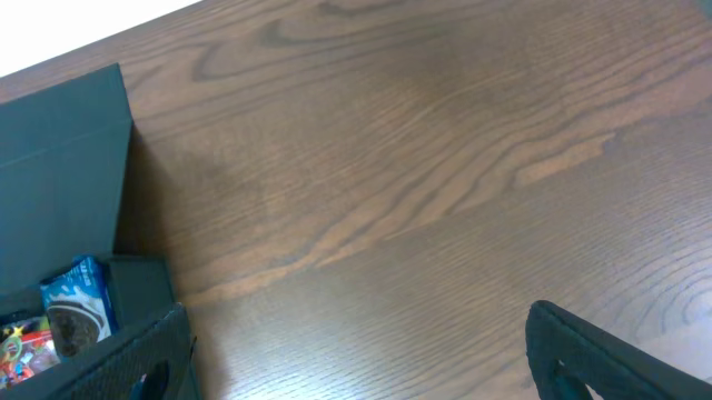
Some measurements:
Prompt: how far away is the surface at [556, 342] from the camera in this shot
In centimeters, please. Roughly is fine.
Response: 8

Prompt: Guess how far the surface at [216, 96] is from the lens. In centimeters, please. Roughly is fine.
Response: 41

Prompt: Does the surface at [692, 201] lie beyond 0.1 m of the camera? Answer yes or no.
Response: Yes.

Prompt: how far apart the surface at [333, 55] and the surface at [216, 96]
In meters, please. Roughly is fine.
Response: 0.14

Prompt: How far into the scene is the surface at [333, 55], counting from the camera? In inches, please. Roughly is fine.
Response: 16

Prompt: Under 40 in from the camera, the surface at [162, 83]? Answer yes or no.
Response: Yes.

